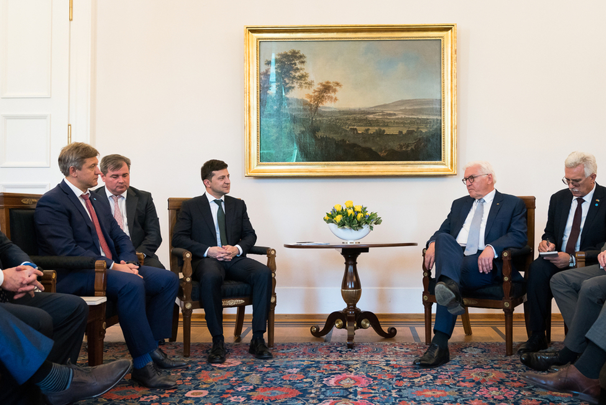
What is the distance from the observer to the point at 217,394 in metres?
2.58

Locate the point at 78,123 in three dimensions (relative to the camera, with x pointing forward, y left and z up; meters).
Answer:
(4.84, 2.14, 0.75)

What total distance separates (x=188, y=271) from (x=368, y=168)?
213 centimetres

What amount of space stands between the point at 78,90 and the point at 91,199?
2.18 m

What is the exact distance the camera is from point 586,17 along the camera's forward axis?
477cm

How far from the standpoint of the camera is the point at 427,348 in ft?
11.8

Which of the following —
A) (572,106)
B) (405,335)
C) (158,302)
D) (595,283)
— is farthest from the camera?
(572,106)

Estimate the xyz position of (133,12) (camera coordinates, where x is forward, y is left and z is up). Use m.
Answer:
(4.95, 1.65, 1.84)

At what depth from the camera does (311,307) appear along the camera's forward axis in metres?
4.90

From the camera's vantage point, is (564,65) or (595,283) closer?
(595,283)

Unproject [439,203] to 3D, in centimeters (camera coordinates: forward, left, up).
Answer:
(486, -131, -1)

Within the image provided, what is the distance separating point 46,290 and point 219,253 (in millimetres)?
1285

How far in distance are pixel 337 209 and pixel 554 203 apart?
5.16 ft

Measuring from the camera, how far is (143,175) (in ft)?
16.2

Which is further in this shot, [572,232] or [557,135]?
[557,135]

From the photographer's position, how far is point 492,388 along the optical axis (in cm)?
264

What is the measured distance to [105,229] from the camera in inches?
125

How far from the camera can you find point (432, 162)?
480cm

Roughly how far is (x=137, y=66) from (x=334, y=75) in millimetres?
1915

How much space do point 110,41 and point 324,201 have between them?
2.59m

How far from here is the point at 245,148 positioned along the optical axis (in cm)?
484

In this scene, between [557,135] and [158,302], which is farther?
[557,135]

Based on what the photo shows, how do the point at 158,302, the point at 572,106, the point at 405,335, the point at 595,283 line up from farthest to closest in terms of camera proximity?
the point at 572,106
the point at 405,335
the point at 158,302
the point at 595,283
